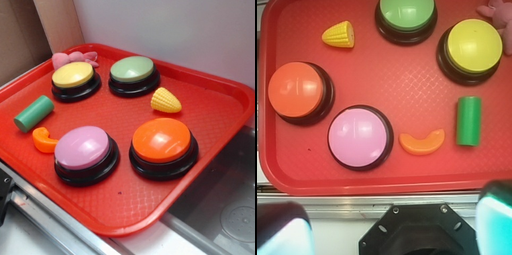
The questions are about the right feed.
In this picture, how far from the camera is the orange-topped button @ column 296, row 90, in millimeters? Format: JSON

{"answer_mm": 276}

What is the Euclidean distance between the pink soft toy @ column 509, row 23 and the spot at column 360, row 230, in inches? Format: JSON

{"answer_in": 13.4}

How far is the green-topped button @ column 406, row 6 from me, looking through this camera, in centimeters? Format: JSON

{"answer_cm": 27.9}

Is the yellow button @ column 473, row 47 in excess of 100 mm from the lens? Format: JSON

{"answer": true}

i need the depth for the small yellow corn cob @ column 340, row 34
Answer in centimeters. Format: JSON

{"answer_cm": 29.8}

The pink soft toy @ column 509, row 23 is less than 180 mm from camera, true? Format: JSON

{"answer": false}

